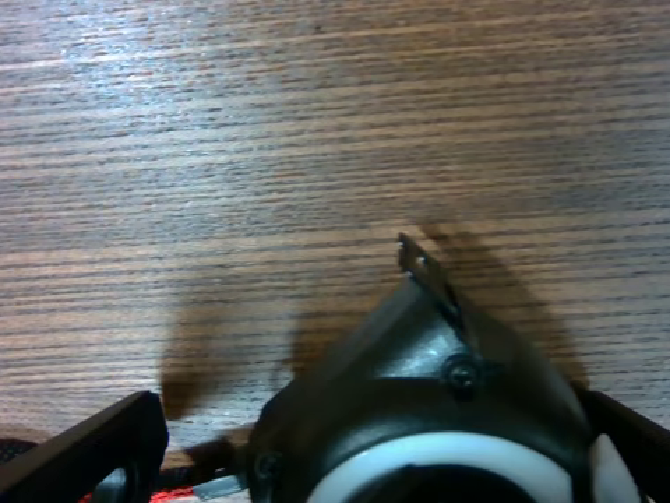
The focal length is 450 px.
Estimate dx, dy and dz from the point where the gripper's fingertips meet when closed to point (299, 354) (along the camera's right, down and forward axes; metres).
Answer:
(-0.014, -0.012, 0.003)

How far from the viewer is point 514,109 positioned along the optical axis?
0.078 metres

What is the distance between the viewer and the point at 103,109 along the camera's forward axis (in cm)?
8.7

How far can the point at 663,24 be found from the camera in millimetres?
71

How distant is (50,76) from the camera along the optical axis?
0.086 meters

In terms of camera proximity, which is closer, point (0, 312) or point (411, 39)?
point (411, 39)

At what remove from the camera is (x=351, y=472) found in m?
0.067

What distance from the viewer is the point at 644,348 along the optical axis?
89 mm

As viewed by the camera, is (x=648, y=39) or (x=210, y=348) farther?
(x=210, y=348)

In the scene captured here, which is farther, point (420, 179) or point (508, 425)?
point (420, 179)

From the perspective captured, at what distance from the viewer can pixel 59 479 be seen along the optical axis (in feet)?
0.224

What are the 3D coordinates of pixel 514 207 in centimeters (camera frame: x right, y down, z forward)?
(3.4, -0.8, 8.3)

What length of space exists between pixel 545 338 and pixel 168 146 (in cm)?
8.4

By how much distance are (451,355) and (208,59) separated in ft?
0.213

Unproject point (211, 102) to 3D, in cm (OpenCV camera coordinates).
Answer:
(-2.2, -2.7, 8.4)

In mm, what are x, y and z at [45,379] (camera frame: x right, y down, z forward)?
(-65, 29, 107)

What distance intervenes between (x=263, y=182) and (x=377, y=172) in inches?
0.86

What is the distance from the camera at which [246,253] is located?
3.63 inches

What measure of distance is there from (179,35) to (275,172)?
28 millimetres

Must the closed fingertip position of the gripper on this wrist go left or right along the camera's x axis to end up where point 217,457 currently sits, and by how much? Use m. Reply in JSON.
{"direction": "left", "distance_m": 0.035}

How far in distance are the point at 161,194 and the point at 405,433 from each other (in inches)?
2.48

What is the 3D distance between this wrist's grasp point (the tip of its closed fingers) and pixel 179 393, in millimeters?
43

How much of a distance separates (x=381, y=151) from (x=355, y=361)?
0.038 meters

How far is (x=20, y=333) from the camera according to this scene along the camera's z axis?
0.341 ft
